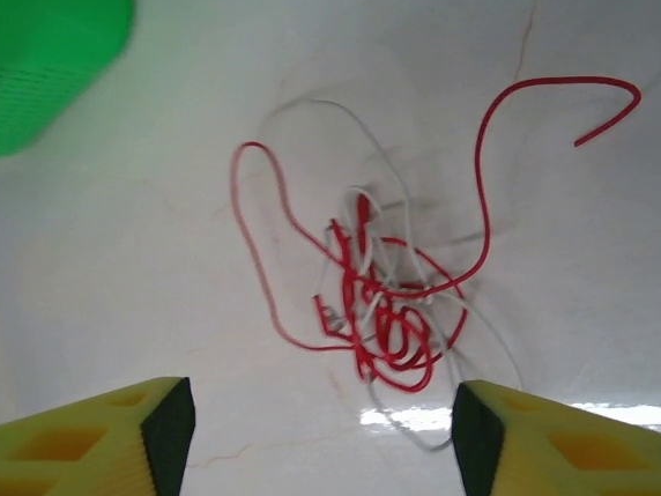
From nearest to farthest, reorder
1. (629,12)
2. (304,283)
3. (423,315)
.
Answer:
(629,12) < (423,315) < (304,283)

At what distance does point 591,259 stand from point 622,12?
79 mm

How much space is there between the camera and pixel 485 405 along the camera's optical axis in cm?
7.9

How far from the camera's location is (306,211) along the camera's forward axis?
0.706ft

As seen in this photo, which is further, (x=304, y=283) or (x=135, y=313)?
(x=135, y=313)

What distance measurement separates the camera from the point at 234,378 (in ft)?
0.851

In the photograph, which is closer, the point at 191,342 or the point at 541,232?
the point at 541,232

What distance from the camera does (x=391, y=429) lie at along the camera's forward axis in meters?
0.209

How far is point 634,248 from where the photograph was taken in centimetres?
14.9

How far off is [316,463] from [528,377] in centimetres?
12.1

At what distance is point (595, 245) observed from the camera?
6.09 inches

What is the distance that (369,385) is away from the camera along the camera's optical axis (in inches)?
8.31

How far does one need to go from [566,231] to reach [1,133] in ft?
1.086

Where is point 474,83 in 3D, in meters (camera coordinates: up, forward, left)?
(0.060, 0.167, -0.053)

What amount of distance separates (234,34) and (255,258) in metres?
0.113

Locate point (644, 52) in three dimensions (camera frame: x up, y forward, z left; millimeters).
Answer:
(60, 140, -96)

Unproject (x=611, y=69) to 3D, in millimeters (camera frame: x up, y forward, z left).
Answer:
(57, 144, -89)

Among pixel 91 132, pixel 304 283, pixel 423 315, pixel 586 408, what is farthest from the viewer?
pixel 91 132

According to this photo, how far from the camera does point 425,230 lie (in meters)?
0.186

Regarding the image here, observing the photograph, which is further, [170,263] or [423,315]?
[170,263]

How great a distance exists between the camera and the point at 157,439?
0.251 ft

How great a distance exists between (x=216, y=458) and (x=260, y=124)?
20.2 centimetres

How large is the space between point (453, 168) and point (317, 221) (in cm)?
6.8
